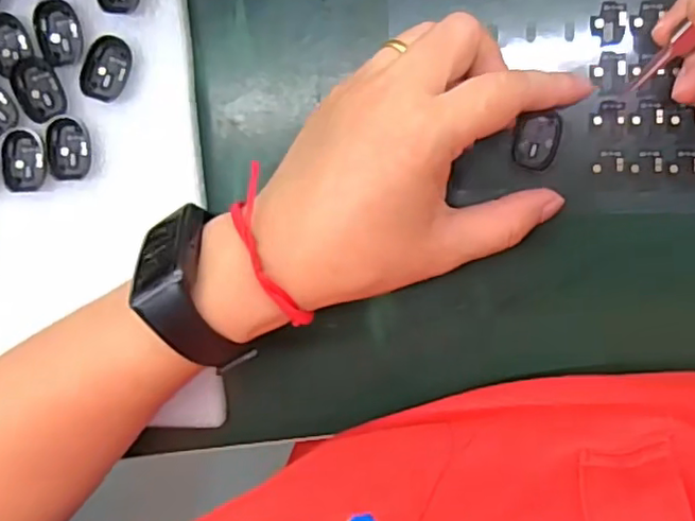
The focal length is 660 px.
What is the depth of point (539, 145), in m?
0.277
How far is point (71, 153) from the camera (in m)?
0.286
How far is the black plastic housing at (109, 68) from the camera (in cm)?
28.3
